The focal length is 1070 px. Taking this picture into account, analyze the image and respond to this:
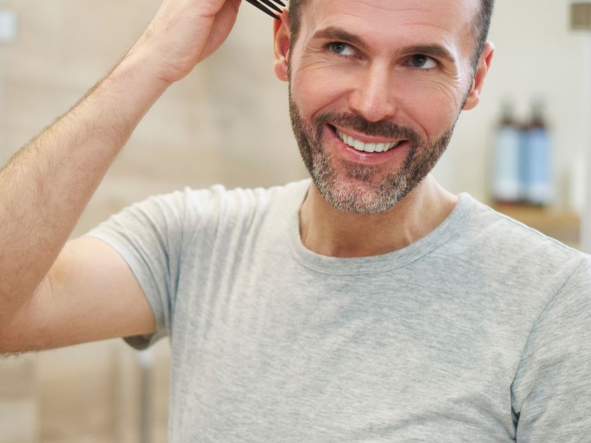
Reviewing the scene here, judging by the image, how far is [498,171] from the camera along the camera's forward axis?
210 centimetres

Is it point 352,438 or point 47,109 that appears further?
point 47,109

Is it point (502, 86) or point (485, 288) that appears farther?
point (502, 86)

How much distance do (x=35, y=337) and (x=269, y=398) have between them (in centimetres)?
24

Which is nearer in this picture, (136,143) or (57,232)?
(57,232)

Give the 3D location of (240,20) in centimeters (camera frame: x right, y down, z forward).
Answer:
(-9, -34, 179)

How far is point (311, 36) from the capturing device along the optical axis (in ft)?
3.45

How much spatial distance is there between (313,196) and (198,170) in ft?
2.43

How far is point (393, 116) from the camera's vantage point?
102 cm

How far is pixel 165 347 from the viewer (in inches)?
75.4

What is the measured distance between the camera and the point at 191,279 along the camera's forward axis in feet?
3.71

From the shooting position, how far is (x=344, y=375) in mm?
1023

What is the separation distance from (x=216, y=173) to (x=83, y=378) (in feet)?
1.44

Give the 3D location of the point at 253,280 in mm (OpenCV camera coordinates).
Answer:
(-44, 60, 1099)

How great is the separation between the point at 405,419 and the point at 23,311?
378 mm

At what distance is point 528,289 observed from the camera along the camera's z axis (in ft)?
3.30

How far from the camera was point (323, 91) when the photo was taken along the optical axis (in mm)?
1039

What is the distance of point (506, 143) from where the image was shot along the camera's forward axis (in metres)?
2.06

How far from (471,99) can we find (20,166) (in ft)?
1.51

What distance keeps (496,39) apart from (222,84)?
584 mm

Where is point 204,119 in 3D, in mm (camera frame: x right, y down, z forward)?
(-157, -178, 1842)
